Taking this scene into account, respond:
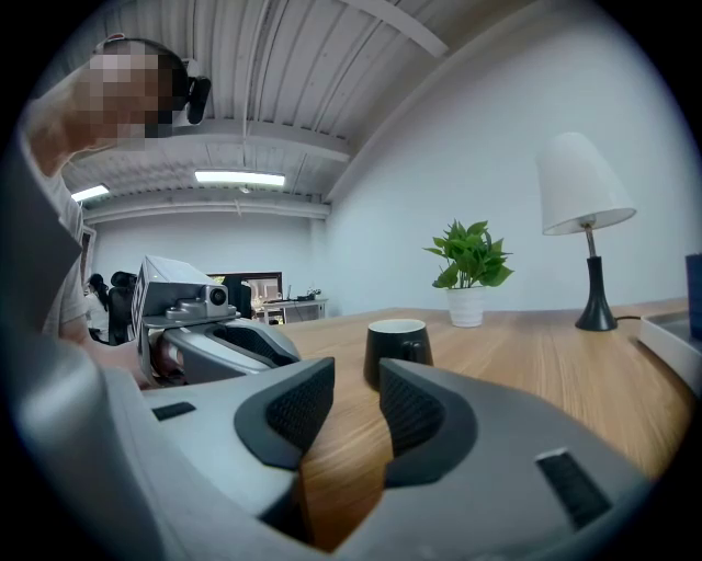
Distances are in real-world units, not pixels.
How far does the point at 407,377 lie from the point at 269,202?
3.131 m

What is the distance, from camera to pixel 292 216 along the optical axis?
3.100 meters

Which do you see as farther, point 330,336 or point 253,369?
point 330,336

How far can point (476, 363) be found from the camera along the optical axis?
18.6 cm

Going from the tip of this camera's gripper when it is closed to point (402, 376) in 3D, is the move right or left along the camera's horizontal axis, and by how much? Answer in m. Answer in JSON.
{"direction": "right", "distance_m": 0.034}

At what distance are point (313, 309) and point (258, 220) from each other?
1984mm

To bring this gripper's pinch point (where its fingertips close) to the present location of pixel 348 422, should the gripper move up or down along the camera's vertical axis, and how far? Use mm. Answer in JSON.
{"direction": "down", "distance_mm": 77}

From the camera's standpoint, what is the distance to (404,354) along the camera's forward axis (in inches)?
5.99

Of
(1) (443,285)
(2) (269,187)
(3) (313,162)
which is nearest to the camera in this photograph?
(1) (443,285)

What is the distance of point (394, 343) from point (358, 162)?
7.954ft

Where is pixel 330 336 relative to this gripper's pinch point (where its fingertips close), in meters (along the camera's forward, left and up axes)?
(0.308, 0.050, -0.101)

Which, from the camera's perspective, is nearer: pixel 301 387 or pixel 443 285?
pixel 301 387

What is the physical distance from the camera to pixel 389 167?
1.496m

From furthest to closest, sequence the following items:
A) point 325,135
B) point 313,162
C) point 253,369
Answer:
point 313,162
point 325,135
point 253,369

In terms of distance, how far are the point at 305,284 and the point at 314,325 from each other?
2719 mm

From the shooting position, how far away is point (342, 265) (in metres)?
2.470

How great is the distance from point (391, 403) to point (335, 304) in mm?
2691

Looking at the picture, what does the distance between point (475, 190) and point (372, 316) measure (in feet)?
3.389

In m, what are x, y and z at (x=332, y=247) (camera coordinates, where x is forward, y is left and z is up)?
(2.766, 0.336, 0.528)

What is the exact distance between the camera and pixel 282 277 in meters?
2.995

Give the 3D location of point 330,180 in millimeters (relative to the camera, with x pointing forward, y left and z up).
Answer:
(2696, 393, 1755)

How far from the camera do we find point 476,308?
1.131 feet

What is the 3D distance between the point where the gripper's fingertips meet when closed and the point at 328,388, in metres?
0.024

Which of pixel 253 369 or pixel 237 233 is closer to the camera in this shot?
pixel 253 369

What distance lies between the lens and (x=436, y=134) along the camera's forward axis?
100.1 centimetres

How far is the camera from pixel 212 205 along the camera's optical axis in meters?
2.179

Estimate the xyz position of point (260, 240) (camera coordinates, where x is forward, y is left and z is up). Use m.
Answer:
(2.832, 1.729, 0.707)
